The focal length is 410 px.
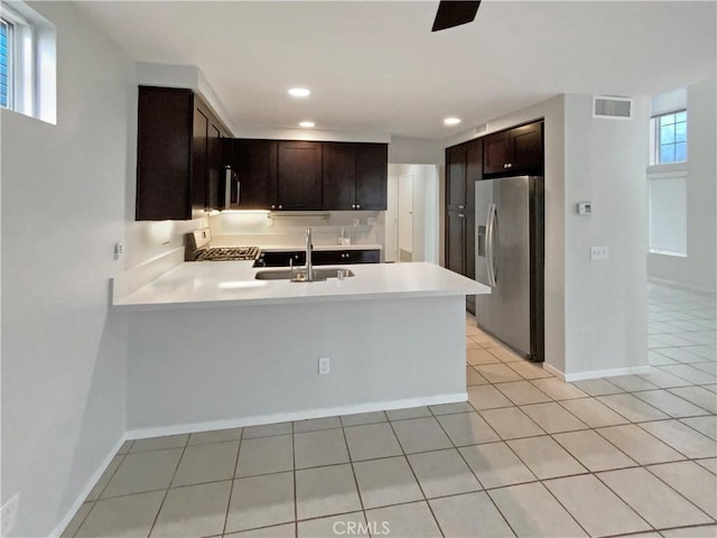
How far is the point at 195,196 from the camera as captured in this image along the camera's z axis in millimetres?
2744

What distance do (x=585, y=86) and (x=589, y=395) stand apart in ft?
7.55

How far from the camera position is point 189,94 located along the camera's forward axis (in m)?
2.64

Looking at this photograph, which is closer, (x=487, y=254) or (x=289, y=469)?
(x=289, y=469)

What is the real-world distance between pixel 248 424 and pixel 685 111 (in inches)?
344

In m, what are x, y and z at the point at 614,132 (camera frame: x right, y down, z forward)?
(2.07, -1.10, 3.30)

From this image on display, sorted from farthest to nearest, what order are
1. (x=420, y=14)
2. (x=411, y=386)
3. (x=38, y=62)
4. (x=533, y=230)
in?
1. (x=533, y=230)
2. (x=411, y=386)
3. (x=420, y=14)
4. (x=38, y=62)

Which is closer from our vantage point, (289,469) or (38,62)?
(38,62)

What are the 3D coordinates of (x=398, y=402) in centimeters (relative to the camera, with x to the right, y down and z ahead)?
(28, 93, 284)

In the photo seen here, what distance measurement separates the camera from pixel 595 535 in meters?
1.69

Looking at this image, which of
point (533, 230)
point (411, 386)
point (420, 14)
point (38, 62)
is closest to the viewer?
point (38, 62)

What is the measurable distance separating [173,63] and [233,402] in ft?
7.13

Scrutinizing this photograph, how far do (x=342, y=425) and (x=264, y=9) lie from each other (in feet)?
7.70

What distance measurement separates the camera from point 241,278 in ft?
9.69

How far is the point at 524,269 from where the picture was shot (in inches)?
146

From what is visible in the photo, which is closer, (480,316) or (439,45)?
(439,45)

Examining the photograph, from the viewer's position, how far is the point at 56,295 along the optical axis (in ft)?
5.51

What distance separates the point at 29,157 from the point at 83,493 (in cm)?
153

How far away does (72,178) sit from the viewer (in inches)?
70.2

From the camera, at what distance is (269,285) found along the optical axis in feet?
8.82

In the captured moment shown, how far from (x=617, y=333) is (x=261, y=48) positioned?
136 inches

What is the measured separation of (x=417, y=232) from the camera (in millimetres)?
7828

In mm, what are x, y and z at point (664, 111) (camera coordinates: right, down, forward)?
(5639, -2897, 7520)
